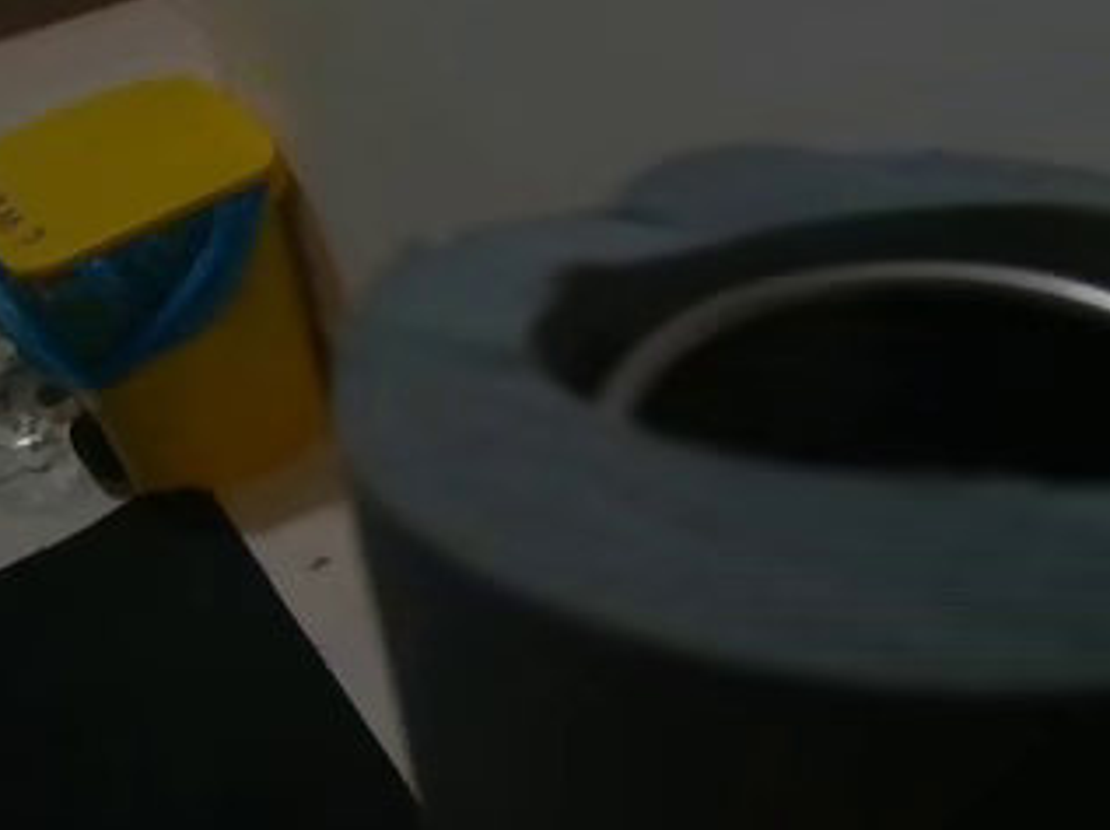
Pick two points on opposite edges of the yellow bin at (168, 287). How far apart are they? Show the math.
Physical span ≈ 20.5 cm
Opposite edges: (16, 339), (288, 248)
Span in pixels = √((288 − 16)² + (339 − 248)²) = 287 px
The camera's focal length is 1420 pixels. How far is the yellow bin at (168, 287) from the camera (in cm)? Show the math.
Depth = focal length × physical span / span in pixels = 1420 × 20.5 / 287 = 101.4 cm
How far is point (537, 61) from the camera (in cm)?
65.4
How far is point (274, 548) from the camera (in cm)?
110.1
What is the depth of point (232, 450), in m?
1.138
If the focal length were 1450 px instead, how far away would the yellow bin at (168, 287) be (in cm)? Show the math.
Depth = focal length × physical span / span in pixels = 1450 × 20.5 / 287 = 103.6 cm
